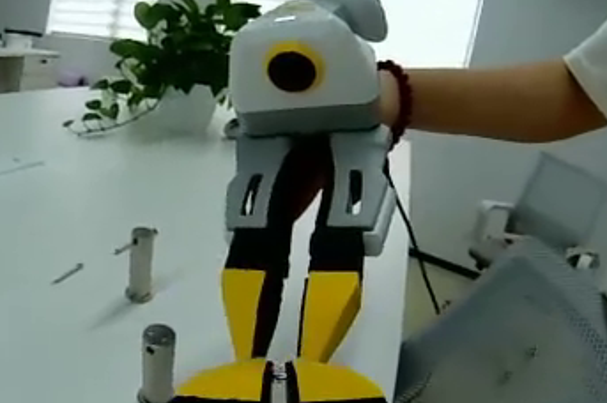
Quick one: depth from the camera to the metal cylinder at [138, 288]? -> 30 centimeters
